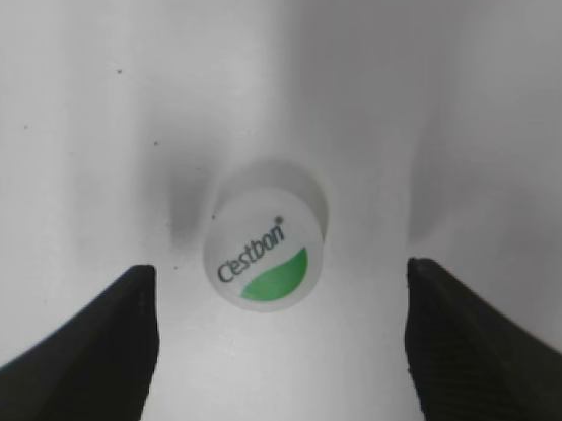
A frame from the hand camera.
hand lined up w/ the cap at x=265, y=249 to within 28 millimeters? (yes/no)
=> Yes.
